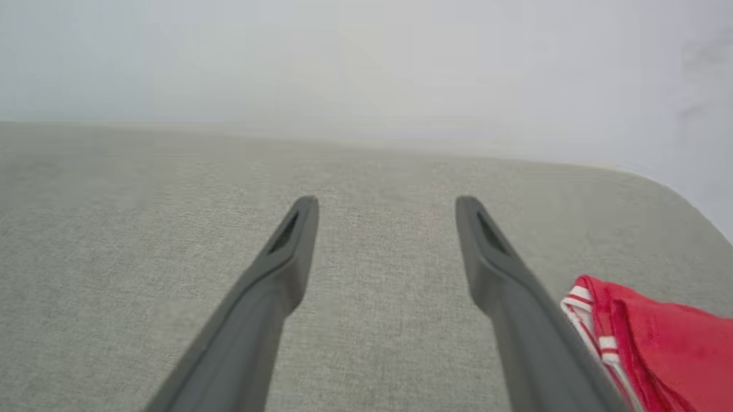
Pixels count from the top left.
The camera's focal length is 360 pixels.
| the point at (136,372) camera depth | 8.1 inches |
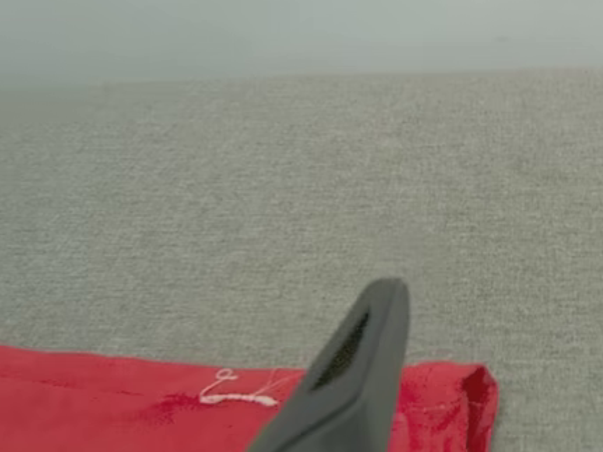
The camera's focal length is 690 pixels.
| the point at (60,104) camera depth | 17.5 inches |
